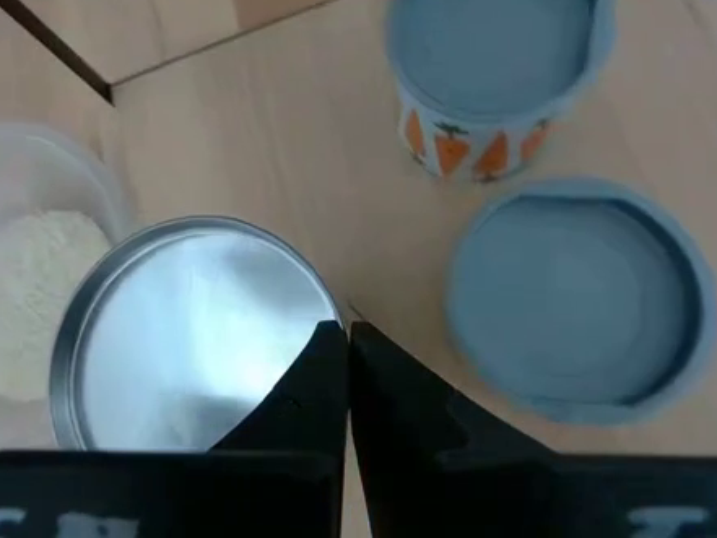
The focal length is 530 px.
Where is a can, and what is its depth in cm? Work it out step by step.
Location: (501, 18)
Edge pixels: (392, 67), (602, 67)
Apparent size = 602 − 392 = 210 px
Physical size ≈ 5.7 cm
Depth = focal length × physical size / apparent size = 530 × 5.7 / 210 = 14.4 cm
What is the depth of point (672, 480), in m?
0.035
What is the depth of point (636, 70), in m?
0.239
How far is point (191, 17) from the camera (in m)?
0.299
